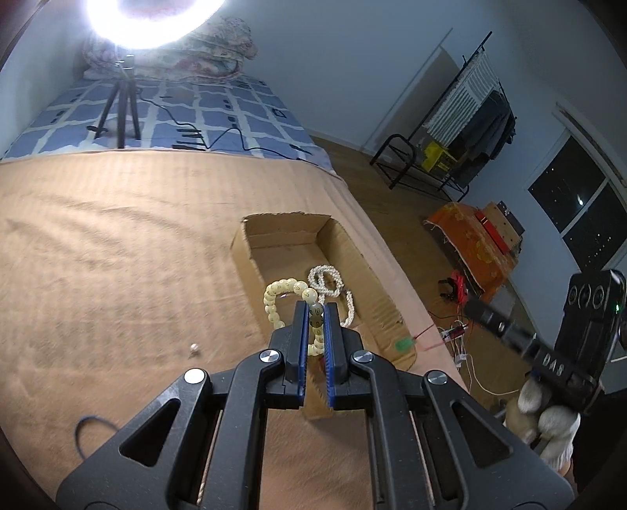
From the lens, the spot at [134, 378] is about 16.7 centimetres away.
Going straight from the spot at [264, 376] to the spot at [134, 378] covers 21.0 centimetres.
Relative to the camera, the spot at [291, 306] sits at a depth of 30.4 centimetres.
